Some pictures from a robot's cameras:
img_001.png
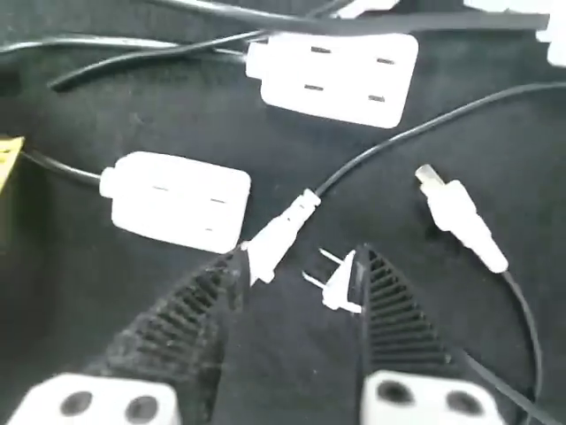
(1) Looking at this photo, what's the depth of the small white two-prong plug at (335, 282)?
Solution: About 17.3 cm.
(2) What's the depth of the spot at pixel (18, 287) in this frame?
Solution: About 18.5 cm.
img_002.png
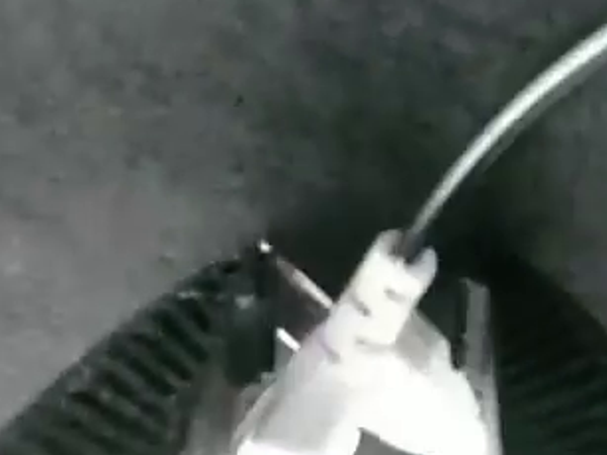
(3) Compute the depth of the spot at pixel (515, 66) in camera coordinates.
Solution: About 9.0 cm.
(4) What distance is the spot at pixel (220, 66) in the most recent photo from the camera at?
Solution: About 10.1 cm.
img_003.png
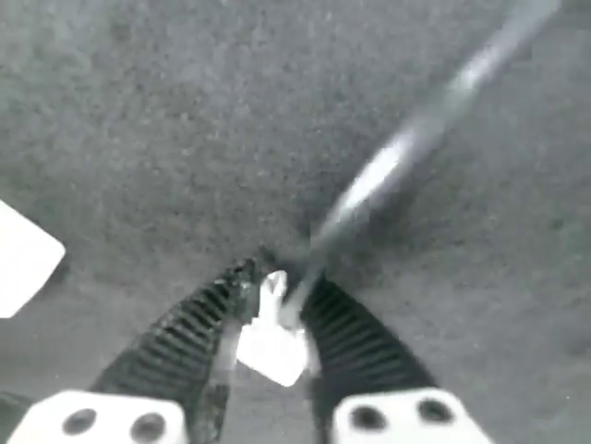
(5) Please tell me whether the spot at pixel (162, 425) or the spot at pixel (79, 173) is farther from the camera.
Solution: The spot at pixel (79, 173).
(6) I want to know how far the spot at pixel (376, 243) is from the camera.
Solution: About 13.8 cm.
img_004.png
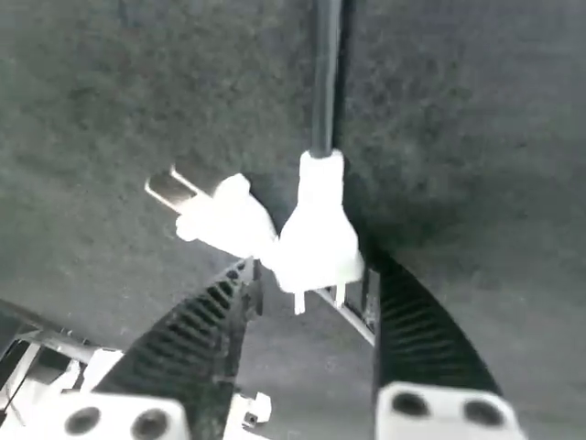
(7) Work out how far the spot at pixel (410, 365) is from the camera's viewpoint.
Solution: About 8.7 cm.
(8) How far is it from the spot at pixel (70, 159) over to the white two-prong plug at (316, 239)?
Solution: About 7.6 cm.
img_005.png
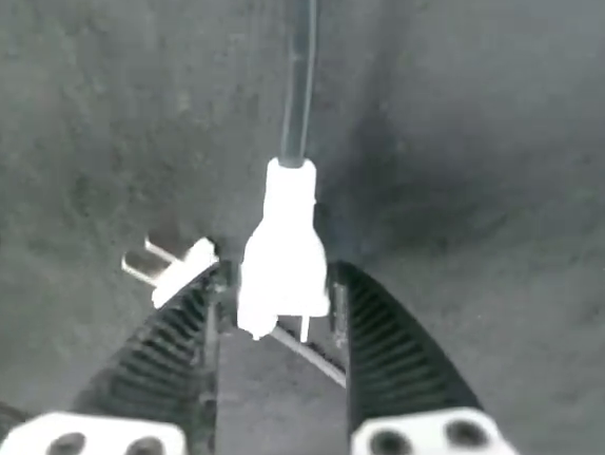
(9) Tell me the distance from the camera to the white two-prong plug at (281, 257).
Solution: About 11.8 cm.
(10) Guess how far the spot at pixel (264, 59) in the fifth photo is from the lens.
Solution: About 11.1 cm.
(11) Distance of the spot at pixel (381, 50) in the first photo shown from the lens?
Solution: About 13.3 cm.
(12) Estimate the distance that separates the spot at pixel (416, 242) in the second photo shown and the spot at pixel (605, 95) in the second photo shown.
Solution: About 2.9 cm.
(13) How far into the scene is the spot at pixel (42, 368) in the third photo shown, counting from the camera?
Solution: About 22.0 cm.
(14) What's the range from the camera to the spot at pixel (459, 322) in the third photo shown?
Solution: About 16.0 cm.
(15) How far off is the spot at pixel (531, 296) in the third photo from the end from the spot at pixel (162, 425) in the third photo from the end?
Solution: About 12.9 cm.
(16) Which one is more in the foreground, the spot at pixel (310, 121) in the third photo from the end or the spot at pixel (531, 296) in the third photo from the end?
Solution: The spot at pixel (310, 121) in the third photo from the end.
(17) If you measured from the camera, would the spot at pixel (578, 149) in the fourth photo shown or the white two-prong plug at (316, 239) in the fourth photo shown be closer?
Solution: The spot at pixel (578, 149) in the fourth photo shown.
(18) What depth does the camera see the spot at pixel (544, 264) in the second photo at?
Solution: About 11.4 cm.
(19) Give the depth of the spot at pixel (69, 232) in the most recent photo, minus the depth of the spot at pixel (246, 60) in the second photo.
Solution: 6.2 cm.
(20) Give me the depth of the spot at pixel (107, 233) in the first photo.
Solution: About 17.7 cm.
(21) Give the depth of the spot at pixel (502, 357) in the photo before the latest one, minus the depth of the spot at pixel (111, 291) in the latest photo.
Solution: -2.7 cm.
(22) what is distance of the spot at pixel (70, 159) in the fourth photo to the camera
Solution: About 12.2 cm.
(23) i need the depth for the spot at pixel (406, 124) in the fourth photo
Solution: About 8.9 cm.
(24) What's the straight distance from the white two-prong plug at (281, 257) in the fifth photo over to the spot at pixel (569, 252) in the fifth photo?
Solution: About 8.6 cm.
